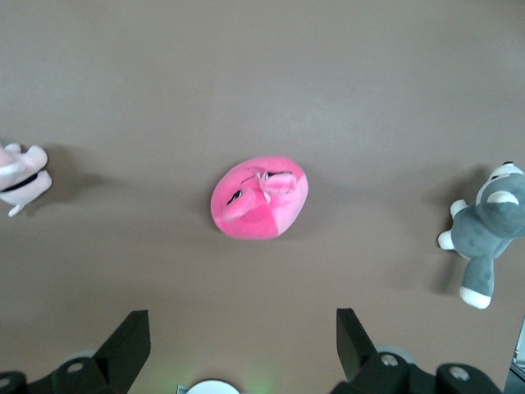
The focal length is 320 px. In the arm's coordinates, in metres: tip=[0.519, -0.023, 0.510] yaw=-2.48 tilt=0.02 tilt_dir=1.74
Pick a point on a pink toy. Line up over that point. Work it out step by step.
Pink toy: pixel (257, 200)
Where the gripper would land: (258, 204)
Offset right in the image ≈ 0.001 m
Offset up in the image ≈ 0.007 m
Image right, in the arm's axes = (cos(yaw), sin(yaw)) = (cos(-2.48), sin(-2.48)) = (-0.789, -0.614)
Image up, in the arm's axes = (-sin(yaw), cos(yaw)) = (0.614, -0.789)
Move = offset right * image right + offset up * image up = 0.001 * (-0.789, -0.614) + 0.007 * (0.614, -0.789) = (0.004, -0.006) m
New position = tip + move = (0.519, -0.023) + (0.004, -0.006) = (0.523, -0.029) m
Length of the move = sqrt(0.004^2 + (-0.006)^2) = 0.007 m
Already lined up (within 0.02 m)? 0.007 < 0.02, so yes
